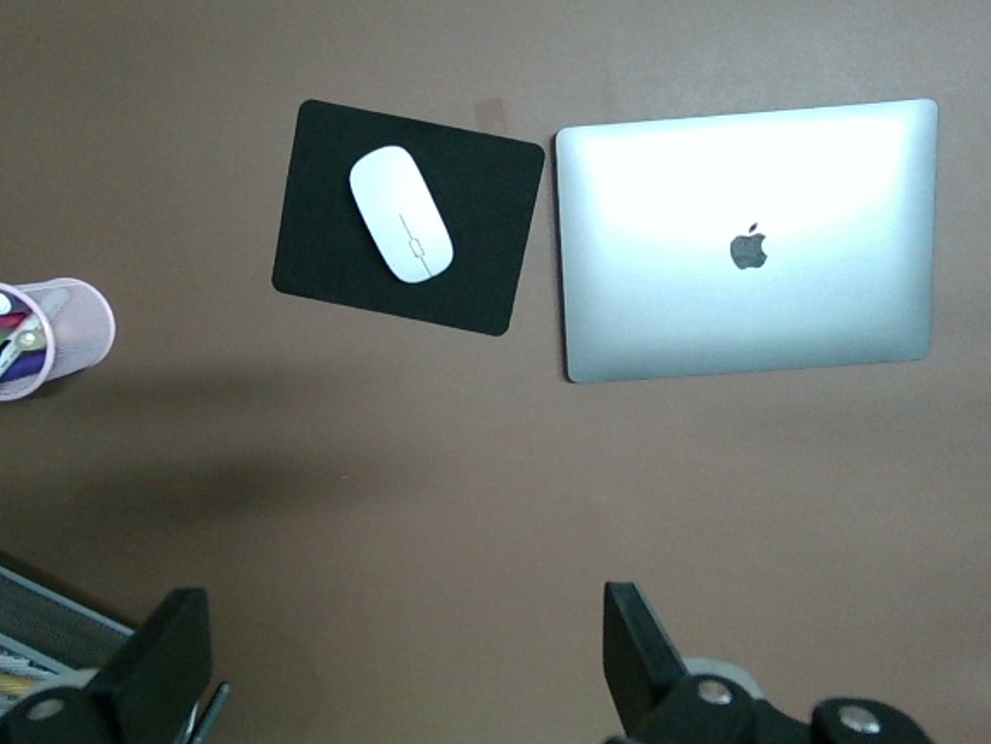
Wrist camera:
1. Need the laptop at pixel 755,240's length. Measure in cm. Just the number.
30.1
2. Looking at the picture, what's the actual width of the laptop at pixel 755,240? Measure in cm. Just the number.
20.8
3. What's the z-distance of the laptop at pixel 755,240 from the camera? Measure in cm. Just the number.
54.4
